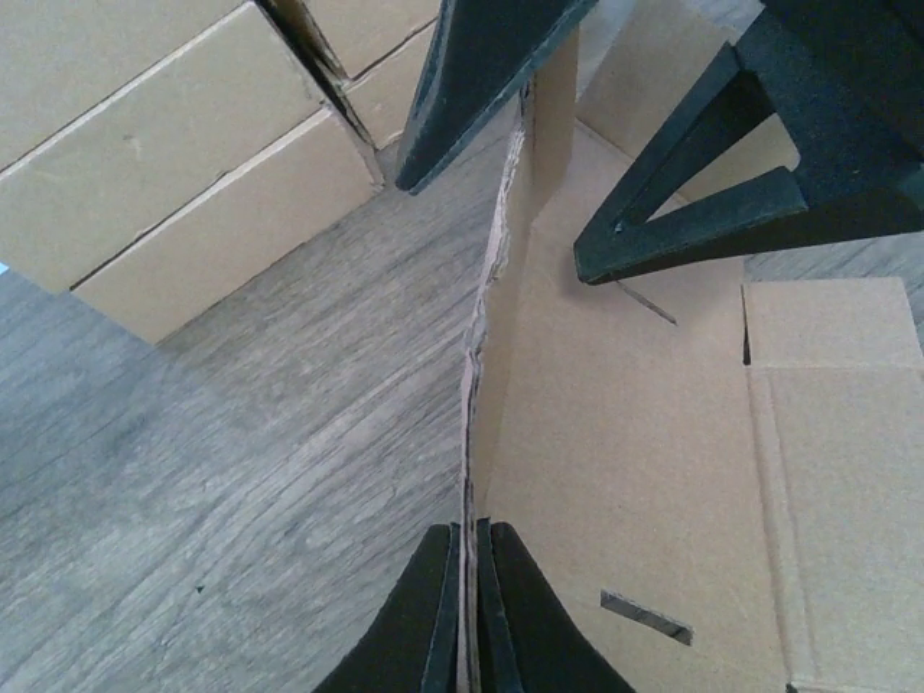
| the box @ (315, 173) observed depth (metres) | 0.331 |
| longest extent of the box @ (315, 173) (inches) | 7.2 |
